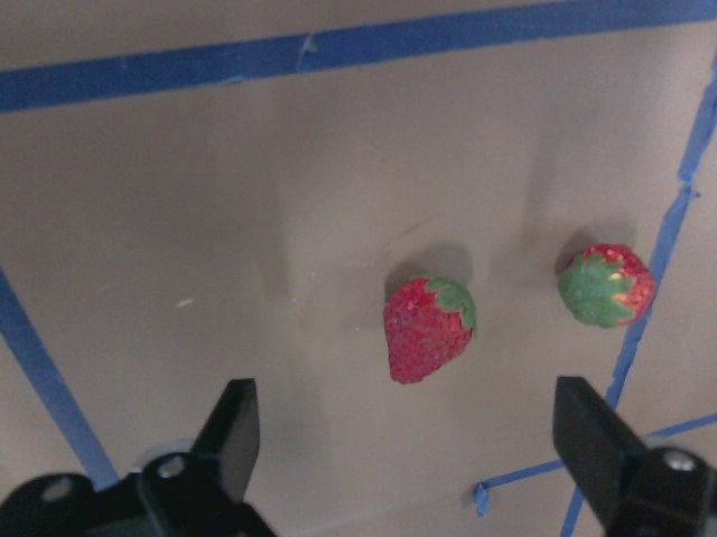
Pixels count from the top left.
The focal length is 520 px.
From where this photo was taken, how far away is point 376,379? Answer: 8.5 inches
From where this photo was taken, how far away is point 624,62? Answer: 6.4 inches
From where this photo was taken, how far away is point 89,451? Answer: 7.7 inches
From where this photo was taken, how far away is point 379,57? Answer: 5.6 inches
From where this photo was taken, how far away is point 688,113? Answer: 7.1 inches
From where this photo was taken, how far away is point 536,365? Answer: 9.3 inches
